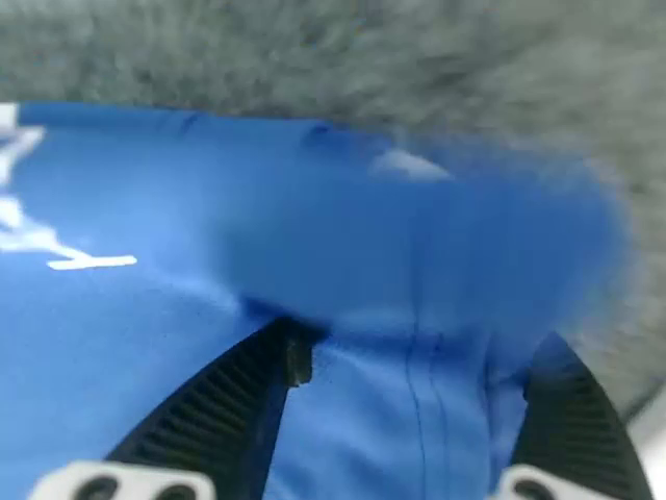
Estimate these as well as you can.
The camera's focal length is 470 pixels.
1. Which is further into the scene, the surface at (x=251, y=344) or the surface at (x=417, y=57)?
surface at (x=251, y=344)
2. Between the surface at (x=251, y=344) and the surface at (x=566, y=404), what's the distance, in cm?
7.1
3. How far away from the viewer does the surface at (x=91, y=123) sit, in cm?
9.6
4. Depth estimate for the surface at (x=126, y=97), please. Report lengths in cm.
9.7
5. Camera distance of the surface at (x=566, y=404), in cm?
9.7
